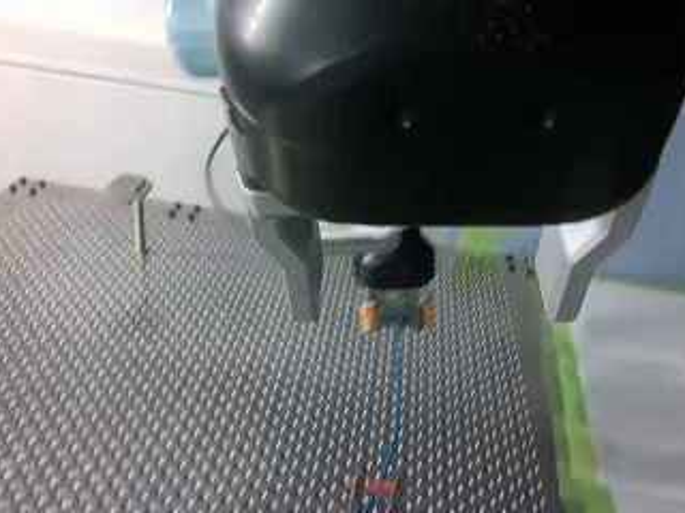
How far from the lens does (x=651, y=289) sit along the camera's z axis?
99.9 centimetres

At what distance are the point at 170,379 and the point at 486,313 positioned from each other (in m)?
0.420

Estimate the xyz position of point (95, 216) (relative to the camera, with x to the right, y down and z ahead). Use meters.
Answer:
(-0.361, -0.057, 0.984)

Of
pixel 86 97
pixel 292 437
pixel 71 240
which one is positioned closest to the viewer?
pixel 292 437

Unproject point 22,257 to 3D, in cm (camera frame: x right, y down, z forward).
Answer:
(-41.1, 0.2, 87.1)

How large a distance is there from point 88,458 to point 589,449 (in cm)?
49.7

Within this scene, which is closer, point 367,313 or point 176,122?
point 367,313

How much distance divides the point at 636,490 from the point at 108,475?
1.659 feet

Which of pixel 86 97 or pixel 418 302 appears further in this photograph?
pixel 86 97

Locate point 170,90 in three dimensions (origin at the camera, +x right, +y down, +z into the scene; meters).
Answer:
(-0.321, -0.310, 1.256)

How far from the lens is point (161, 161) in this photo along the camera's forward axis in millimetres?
1337

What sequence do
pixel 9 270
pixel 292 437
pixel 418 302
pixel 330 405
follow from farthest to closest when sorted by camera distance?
pixel 9 270, pixel 330 405, pixel 292 437, pixel 418 302

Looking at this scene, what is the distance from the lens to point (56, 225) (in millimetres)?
952

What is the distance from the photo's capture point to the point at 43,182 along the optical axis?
105.9 cm

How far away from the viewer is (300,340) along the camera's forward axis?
30.75 inches

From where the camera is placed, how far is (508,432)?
2.235 feet

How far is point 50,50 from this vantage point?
1238mm

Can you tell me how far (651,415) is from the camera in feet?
2.423

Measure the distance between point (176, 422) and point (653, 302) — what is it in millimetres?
717

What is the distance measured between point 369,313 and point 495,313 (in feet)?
1.108

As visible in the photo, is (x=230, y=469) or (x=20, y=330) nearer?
(x=230, y=469)

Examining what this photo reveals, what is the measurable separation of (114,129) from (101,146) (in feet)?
0.162

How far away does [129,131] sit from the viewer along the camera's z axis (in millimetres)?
1311
